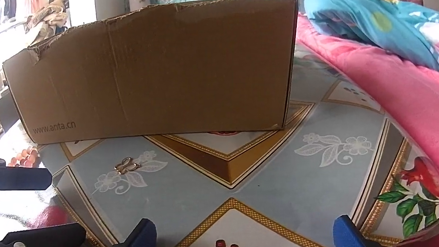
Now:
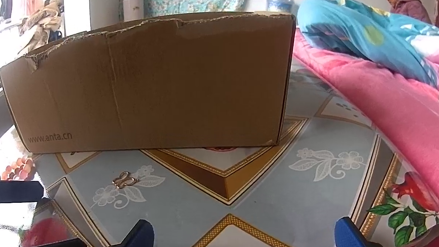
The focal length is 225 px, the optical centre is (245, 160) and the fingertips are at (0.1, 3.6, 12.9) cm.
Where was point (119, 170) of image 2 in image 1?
[122, 156]
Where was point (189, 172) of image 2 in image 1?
[191, 156]
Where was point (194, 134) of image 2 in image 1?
[197, 118]
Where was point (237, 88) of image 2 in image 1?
[241, 71]
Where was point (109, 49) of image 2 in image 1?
[109, 36]
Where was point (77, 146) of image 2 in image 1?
[80, 135]
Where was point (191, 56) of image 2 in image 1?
[193, 39]
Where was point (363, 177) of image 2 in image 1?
[371, 162]
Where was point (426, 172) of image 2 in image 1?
[437, 157]
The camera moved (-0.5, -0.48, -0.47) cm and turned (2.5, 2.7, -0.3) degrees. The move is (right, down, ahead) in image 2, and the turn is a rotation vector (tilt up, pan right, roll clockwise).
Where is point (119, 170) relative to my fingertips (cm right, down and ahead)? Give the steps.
In image 1: (122, 156)
Lens distortion: large, but it has little effect on this depth
Corrected for the turn = (122, 156) rotated by (-2.5, -2.7, 0.3) degrees = (108, 165)
Disparity in x = 108 - 119 = -11 px
Pixels from centre = 108 - 245 = -137 px
Depth = (focal length * move right - pixels from centre * move ahead) / disparity = (225 * (-0.5) - (-137) * (-0.47)) / (-11) = (-112.5 - 64.39) / (-11) = -176.89 / (-11) = 16.1 cm
Right of the camera: about -10.2 cm
Down from the camera: about 0.8 cm
Offset = (right, down, depth) - fingertips = (-10.2, 0.8, 16.1) - (0.1, 3.6, 12.9) = (-10.3, -2.8, 3.2) cm
Between the fingers? no
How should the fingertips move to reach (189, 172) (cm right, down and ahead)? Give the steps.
In image 1: (191, 156)
Lens distortion: small
Corrected for the turn = (191, 156) rotated by (-2.5, -2.7, 0.3) degrees = (180, 166)
Disparity in x = 180 - 189 = -9 px, too small to triangulate
Estimated depth: about 17.0 cm
Right of the camera: about -4.4 cm
Down from the camera: about 1.0 cm
Offset = (right, down, depth) - fingertips = (-4.4, 1.0, 17.0) - (0.1, 3.6, 12.9) = (-4.5, -2.6, 4.1) cm
Between the fingers? no
